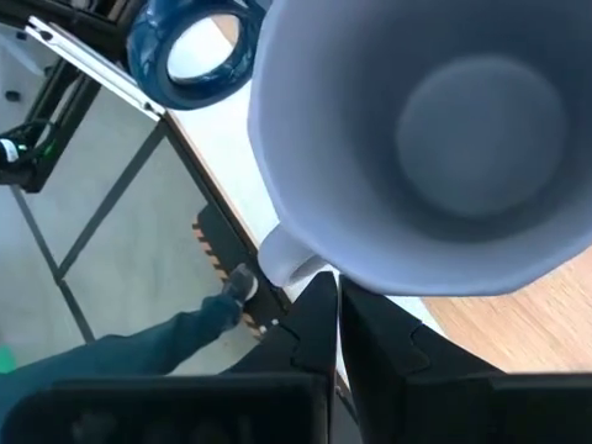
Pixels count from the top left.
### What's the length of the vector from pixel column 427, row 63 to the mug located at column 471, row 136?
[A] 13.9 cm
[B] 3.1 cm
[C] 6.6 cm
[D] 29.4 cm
B

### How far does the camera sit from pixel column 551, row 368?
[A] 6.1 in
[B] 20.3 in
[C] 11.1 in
A

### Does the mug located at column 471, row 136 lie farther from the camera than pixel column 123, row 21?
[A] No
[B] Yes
A

